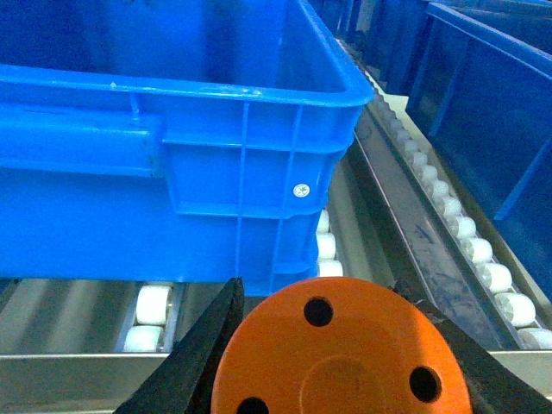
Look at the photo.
Q1. Has the orange cap at pixel (x=340, y=354) got more than 4.7 centimeters of space between it and the camera?
A1. yes

Q2. Give me the range from the camera to the point at (x=366, y=310). A rough figure will do.
A2. approximately 7 centimeters

Q3. Relative to the point at (x=59, y=155), how far back does the point at (x=329, y=64) sit? A rough figure will do.
A3. approximately 7 centimeters

Q4. Identify whichever of the point at (x=72, y=220) and the point at (x=162, y=127) lies farther from the camera.
A4. the point at (x=72, y=220)

